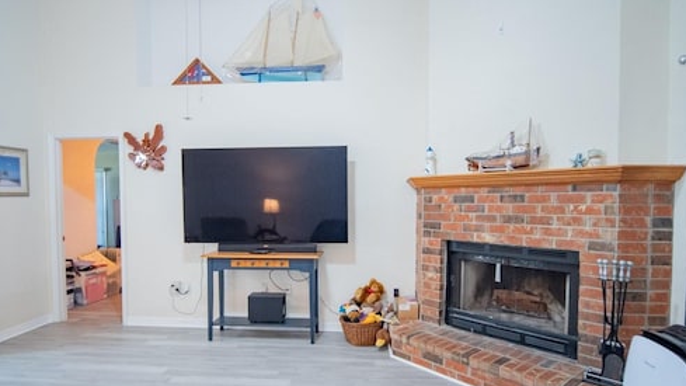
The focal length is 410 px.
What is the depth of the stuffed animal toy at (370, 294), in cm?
376.0
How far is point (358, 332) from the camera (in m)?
3.48
